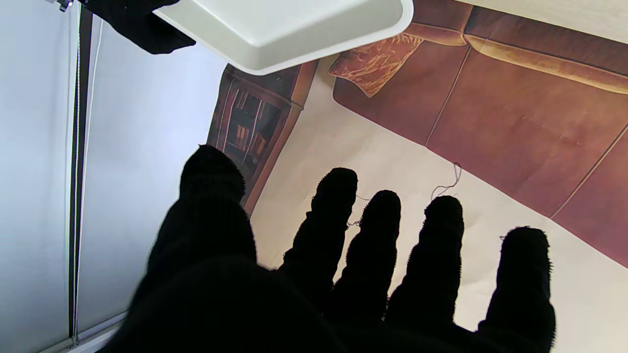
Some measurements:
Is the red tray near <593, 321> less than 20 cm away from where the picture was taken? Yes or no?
No red tray in this image.
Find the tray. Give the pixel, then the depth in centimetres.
<294, 24>, 38.2 cm
